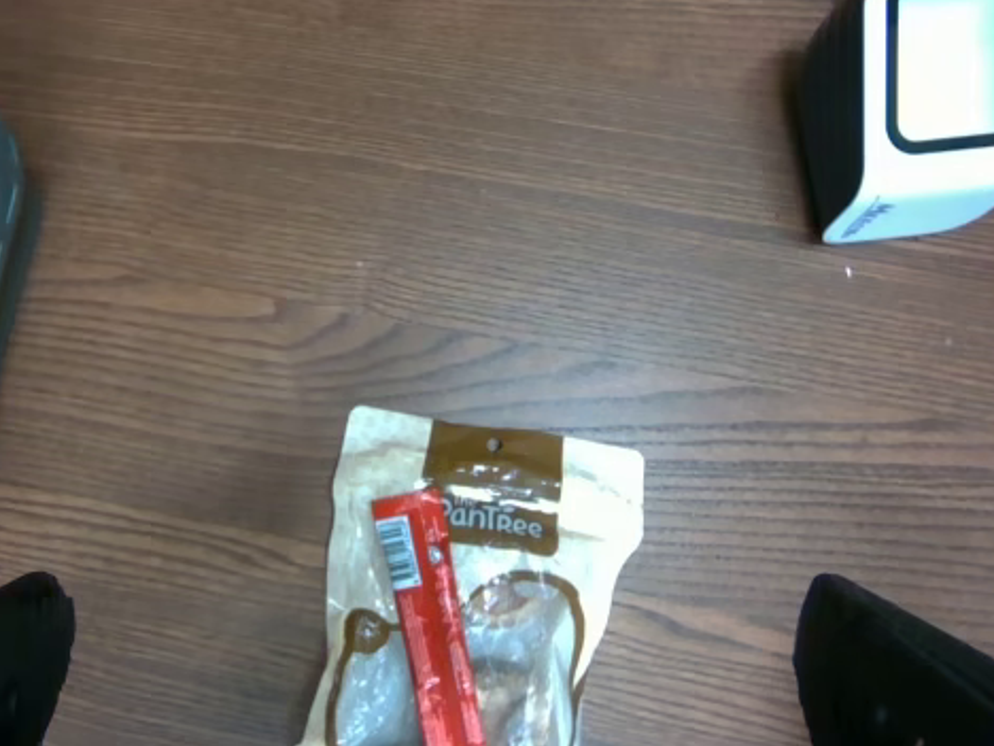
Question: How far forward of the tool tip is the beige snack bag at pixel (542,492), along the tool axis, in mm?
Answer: Approximately 214 mm.

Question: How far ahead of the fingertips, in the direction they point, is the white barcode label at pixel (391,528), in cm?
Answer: Approximately 19.0 cm.

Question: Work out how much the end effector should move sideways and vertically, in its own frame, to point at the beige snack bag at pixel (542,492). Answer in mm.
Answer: 59 mm to the right and 135 mm down.

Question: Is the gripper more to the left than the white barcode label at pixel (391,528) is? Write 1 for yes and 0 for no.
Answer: 0

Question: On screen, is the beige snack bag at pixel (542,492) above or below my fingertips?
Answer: Above.

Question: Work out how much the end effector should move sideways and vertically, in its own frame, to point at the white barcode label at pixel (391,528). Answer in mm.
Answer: 15 mm to the left and 139 mm down.

